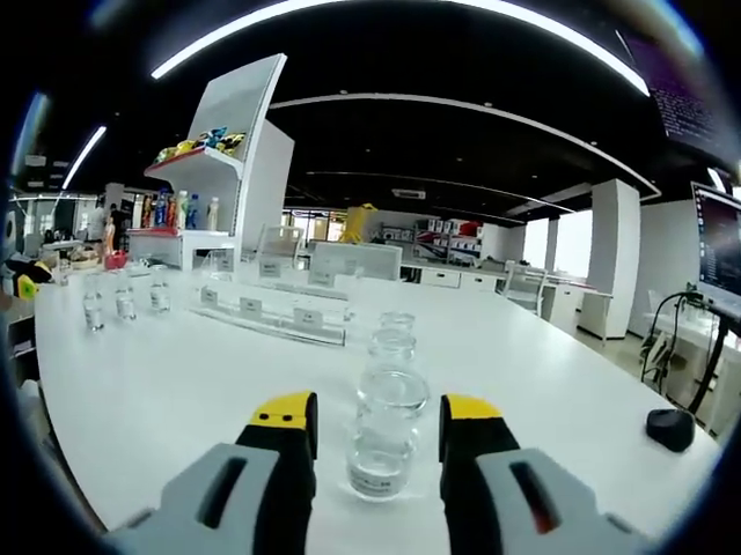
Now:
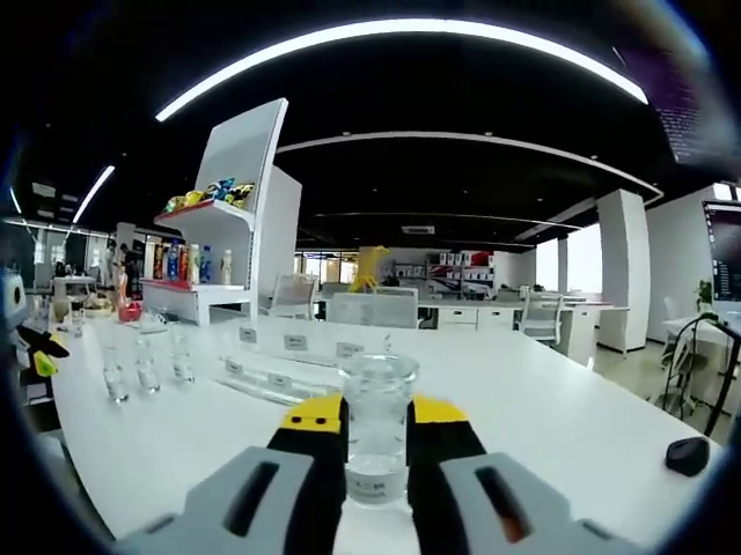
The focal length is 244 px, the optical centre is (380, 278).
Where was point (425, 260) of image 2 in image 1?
[414, 225]
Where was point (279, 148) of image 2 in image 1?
[273, 104]
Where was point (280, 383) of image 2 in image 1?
[251, 307]
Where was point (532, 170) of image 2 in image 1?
[529, 147]
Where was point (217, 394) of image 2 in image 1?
[191, 322]
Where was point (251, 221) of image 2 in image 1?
[240, 169]
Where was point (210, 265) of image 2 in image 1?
[196, 213]
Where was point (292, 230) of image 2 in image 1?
[281, 186]
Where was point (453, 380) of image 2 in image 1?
[428, 324]
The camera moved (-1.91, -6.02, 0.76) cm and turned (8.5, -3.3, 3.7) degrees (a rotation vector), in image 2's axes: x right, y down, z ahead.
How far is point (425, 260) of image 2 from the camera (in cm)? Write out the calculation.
Match in image 1: (414, 225)
Lens distortion: small
With the camera's turn undone = (414, 225) rotated by (-8.5, 3.3, -3.7) degrees = (425, 259)
Parallax in y = 259 − 260 = -1 px, too small to triangulate
Depth by eye ≈ 528.2 cm
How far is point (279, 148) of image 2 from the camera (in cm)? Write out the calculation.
Match in image 1: (273, 104)
Lens distortion: too large to triangulate
Depth by eye ≈ 288.6 cm
